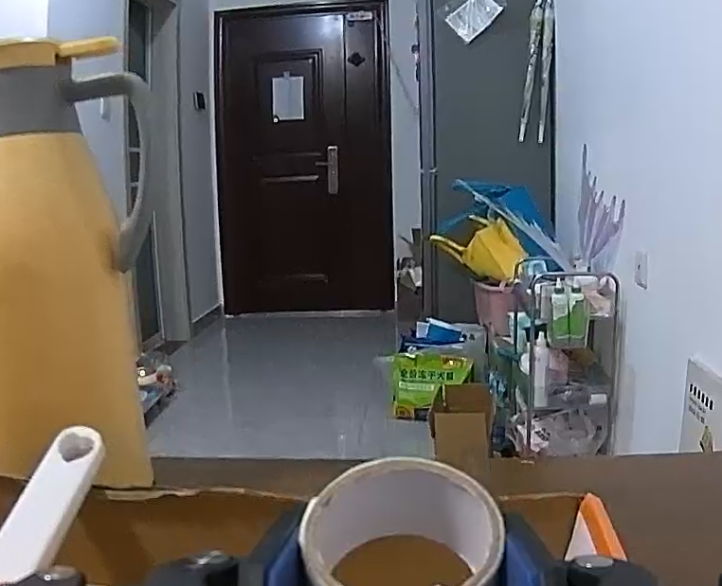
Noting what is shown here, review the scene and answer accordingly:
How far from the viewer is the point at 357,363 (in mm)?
3694

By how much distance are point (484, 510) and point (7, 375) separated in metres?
0.357

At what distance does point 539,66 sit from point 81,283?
274.0 cm

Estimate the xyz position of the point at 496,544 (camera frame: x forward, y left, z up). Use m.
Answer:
(0.120, -0.024, -0.045)

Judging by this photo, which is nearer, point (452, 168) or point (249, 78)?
point (452, 168)

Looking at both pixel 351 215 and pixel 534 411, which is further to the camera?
pixel 351 215

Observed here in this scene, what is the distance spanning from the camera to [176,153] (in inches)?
159.42

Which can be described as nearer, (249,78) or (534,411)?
(534,411)

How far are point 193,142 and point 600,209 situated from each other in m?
2.943

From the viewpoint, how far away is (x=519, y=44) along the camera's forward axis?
2.813 m

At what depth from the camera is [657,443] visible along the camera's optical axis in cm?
156.8

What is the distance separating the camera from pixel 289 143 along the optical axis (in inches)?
182.75

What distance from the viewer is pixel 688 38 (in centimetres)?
132.7

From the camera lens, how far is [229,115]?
4.654 metres

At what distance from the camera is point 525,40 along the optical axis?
2.807 metres

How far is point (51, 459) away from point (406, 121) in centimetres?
441.4

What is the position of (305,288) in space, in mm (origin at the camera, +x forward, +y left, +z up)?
(4768, 374, 33)
